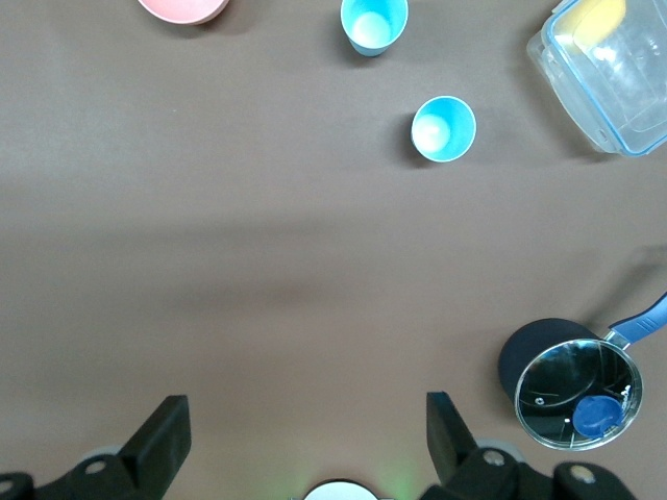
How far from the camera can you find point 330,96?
1.835 feet

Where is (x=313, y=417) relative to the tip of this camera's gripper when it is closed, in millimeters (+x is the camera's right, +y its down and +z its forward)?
(-27, 215, 503)

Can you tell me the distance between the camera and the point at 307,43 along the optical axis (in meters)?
0.544

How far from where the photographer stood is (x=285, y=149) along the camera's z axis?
0.577 meters

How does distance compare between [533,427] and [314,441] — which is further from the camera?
[314,441]

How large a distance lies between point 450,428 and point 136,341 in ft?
2.123

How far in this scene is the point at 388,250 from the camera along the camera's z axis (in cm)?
60.1

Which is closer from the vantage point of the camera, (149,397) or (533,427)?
(533,427)

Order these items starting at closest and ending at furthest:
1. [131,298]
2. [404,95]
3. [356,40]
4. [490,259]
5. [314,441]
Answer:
[356,40]
[404,95]
[490,259]
[131,298]
[314,441]

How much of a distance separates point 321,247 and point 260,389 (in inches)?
10.22

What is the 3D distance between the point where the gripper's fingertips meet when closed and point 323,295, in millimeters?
458

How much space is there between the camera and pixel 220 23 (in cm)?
54.3

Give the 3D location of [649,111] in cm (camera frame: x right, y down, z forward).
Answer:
(38.7, -17.2, 49.3)

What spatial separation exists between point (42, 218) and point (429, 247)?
0.591m

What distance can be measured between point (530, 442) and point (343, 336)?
0.360 metres

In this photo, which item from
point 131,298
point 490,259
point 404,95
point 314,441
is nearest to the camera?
point 404,95

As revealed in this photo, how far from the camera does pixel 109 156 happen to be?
58.9 cm

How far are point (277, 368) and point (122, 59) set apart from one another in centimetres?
50.9

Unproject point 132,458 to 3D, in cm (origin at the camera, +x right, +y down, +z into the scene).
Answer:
(-5.7, 5.8, 11.3)

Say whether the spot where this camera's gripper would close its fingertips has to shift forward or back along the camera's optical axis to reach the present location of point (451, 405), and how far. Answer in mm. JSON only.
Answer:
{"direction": "back", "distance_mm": 29}

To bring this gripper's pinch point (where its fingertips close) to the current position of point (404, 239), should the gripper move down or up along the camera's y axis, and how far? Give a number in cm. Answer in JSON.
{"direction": "up", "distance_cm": 7.8}

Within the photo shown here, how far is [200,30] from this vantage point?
546mm

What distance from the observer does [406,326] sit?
625mm

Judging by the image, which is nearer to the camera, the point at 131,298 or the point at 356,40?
the point at 356,40

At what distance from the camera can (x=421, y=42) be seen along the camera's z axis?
539 millimetres

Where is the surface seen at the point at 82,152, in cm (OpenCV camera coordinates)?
(-37.4, -14.6, 59.0)

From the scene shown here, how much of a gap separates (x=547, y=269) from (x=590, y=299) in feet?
0.271
